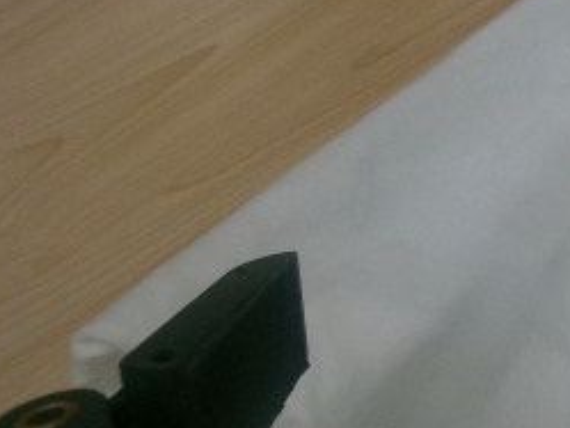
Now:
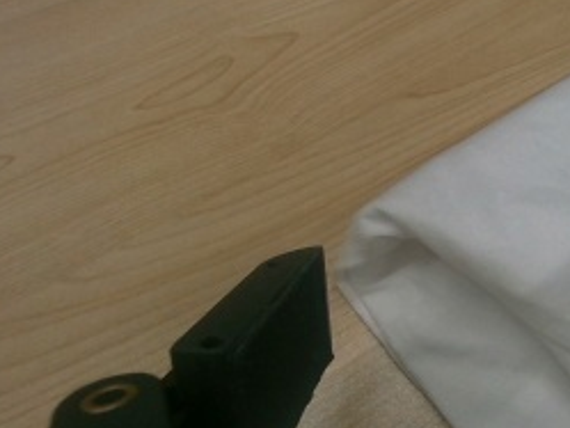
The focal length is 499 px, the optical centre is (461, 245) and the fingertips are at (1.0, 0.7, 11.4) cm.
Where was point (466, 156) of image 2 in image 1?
[184, 263]
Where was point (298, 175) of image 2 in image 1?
[58, 287]
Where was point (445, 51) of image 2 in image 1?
[210, 136]
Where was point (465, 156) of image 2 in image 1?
[183, 263]
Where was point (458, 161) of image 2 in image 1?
[176, 269]
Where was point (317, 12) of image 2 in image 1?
[83, 113]
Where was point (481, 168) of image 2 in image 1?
[196, 274]
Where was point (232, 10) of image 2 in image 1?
out of view
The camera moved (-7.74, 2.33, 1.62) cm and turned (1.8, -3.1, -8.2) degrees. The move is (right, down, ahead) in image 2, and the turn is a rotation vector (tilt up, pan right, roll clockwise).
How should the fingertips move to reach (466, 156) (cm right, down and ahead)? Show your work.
In image 1: (184, 263)
Lens distortion: small
With the camera's turn undone = (184, 263) rotated by (-1.8, 3.1, 8.2) degrees = (217, 241)
Parallax in x = 217 - 466 = -249 px
Pixels from centre = 217 - 461 = -244 px
Depth = (focal length * move right - pixels from centre * move ahead) / parallax = (499 * (-7.74) - (-244) * 1.62) / (-249) = (-3862.26 - (-395.28)) / (-249) = -3466.98 / (-249) = 13.9 cm
Right of the camera = (x - centre x) * depth / focal length = (466 - 461) * 13.9 / 499 = 0.1 cm
Down from the camera = (y - centre y) * depth / focal length = (156 - 245) * 13.9 / 499 = -2.5 cm
From the fingertips = (right, down, depth) - fingertips = (0.1, -2.5, 13.9) - (1.0, 0.7, 11.4) = (-0.9, -3.2, 2.5) cm
Is that point where the fingertips would close? no
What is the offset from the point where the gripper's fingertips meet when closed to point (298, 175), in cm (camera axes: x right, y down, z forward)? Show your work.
In image 1: (58, 287)
Lens distortion: small
With the camera's turn undone = (58, 287) rotated by (-1.8, 3.1, 8.2) degrees = (97, 247)
Parallax in x = 97 - 298 = -201 px
Pixels from centre = 97 - 461 = -364 px
Depth = (focal length * move right - pixels from centre * move ahead) / parallax = (499 * (-7.74) - (-364) * 1.62) / (-201) = (-3862.26 - (-589.68)) / (-201) = -3272.58 / (-201) = 16.3 cm
Right of the camera = (x - centre x) * depth / focal length = (298 - 461) * 16.3 / 499 = -5.3 cm
Down from the camera = (y - centre y) * depth / focal length = (175 - 245) * 16.3 / 499 = -2.3 cm
From the fingertips = (right, down, depth) - fingertips = (-5.3, -2.3, 16.3) - (1.0, 0.7, 11.4) = (-6.3, -3.0, 4.9) cm
Is that point where the fingertips would close? no
